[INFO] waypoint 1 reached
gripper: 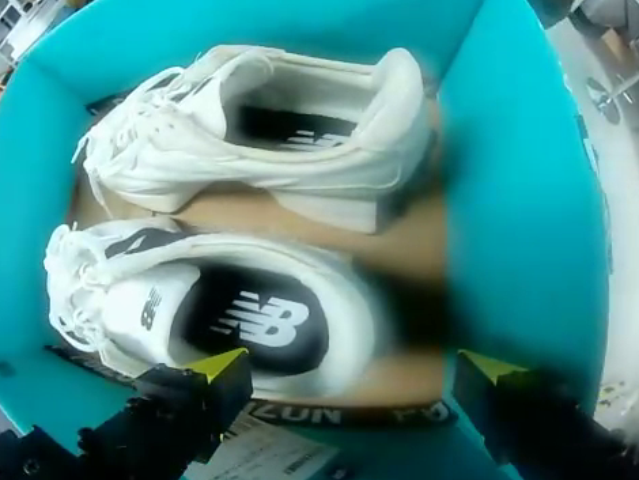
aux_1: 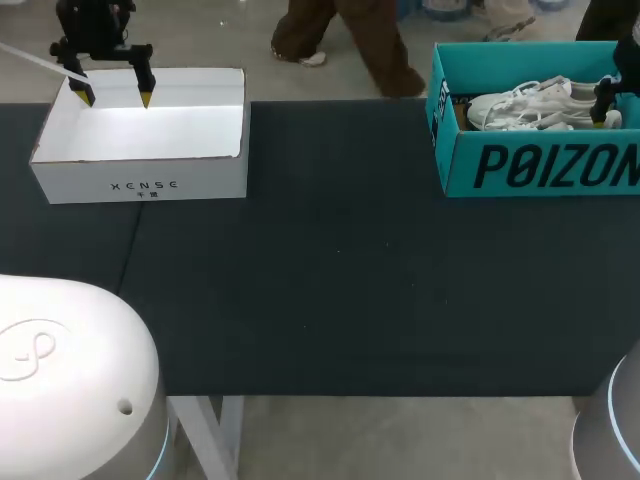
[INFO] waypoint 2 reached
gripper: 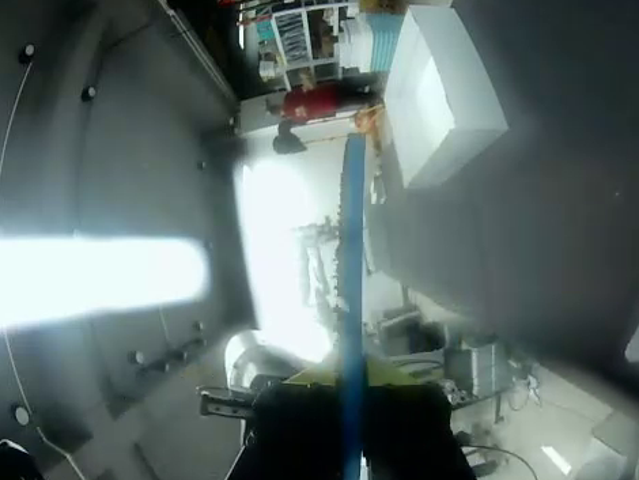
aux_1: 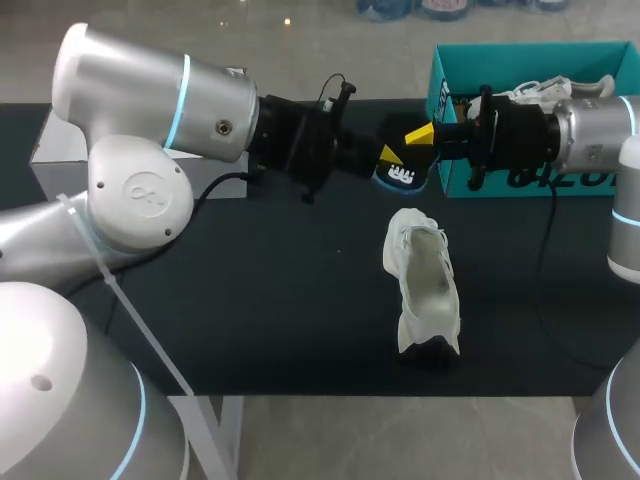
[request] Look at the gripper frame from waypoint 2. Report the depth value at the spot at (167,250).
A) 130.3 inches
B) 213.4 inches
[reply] A) 130.3 inches
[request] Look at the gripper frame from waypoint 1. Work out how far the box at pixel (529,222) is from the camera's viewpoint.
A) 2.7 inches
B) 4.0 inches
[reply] B) 4.0 inches
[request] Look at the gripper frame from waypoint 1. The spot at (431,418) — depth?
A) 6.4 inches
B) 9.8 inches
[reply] A) 6.4 inches
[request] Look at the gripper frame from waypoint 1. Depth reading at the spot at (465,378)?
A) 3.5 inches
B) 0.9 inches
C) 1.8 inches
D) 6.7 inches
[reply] A) 3.5 inches
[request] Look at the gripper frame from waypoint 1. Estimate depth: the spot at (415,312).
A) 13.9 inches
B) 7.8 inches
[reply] B) 7.8 inches
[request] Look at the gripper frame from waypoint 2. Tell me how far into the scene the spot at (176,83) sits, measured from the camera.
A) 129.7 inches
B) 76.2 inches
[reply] A) 129.7 inches
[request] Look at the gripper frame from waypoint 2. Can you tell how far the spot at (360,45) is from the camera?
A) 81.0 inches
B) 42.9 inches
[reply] A) 81.0 inches
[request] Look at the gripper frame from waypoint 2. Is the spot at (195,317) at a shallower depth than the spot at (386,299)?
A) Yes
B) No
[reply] A) Yes
